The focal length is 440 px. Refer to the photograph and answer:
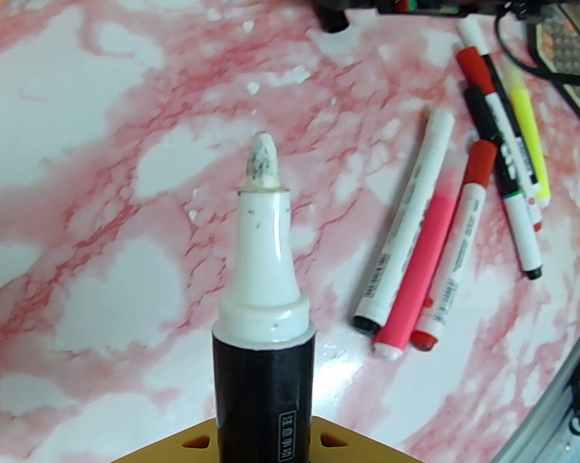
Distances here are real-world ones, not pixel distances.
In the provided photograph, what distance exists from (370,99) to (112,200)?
15.2 cm

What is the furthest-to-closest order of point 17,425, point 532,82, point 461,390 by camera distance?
point 532,82 → point 461,390 → point 17,425

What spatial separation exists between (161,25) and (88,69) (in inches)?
1.70

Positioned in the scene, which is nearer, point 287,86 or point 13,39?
point 13,39

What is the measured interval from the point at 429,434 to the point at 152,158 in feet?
0.70

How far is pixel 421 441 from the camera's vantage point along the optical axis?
223 mm

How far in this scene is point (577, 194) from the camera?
1.186ft

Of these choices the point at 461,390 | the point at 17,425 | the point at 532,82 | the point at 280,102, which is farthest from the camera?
the point at 532,82

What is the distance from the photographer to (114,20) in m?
0.17

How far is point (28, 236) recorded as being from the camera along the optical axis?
0.15 meters

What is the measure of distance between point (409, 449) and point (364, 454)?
175mm

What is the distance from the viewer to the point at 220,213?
18.7 centimetres

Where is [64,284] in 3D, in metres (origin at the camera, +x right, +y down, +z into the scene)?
(-0.087, 0.021, 0.152)

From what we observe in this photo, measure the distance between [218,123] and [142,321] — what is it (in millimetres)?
94

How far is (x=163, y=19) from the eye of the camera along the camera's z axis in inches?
7.34

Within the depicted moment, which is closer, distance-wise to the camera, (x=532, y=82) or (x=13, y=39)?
(x=13, y=39)

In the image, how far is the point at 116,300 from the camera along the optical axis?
0.529 feet

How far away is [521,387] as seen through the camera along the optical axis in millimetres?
276

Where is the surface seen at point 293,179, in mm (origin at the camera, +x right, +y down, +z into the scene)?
(2, -25, 207)

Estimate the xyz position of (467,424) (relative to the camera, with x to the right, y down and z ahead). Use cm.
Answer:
(11.6, 12.4, 24.3)

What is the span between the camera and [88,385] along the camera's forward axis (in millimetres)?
150

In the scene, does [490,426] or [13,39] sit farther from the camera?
[490,426]
